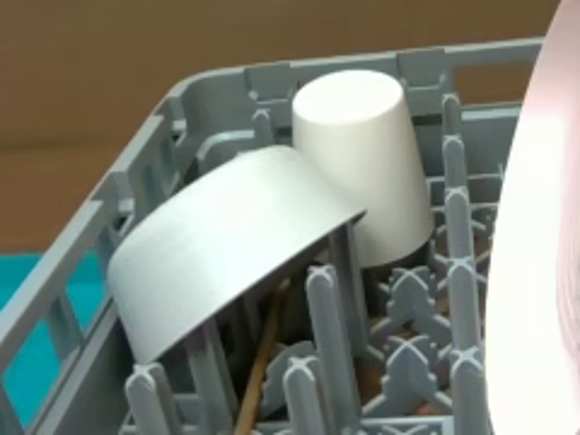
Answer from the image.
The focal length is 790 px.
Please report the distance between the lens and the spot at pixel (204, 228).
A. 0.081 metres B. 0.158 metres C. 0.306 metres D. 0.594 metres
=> C.
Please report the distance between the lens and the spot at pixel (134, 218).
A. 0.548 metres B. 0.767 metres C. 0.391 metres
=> C.
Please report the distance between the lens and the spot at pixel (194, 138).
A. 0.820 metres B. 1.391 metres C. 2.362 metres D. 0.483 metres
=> D.
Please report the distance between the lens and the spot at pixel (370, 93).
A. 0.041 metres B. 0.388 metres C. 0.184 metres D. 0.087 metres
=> B.
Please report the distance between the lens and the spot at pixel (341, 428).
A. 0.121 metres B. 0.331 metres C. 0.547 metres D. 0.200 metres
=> B.
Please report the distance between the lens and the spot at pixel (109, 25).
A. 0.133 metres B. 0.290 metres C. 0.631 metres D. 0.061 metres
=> C.
